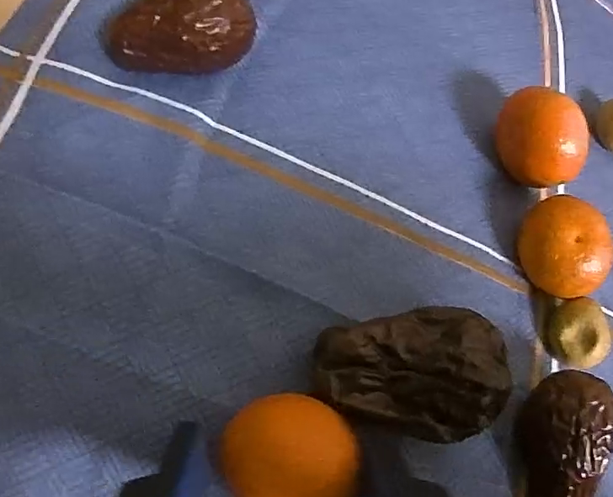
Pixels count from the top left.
**What's the z-distance of the tangerine @ (290,464) from the camera? Use inches. Round it. Just the number.**
4

**Tell me whether point (553,290) is closer to the camera than the desk @ (17,296). Yes or no?**
no

**What depth would a depth sensor at the camera report for point (283,13)? Use inches. Round it. Just the number.**
7

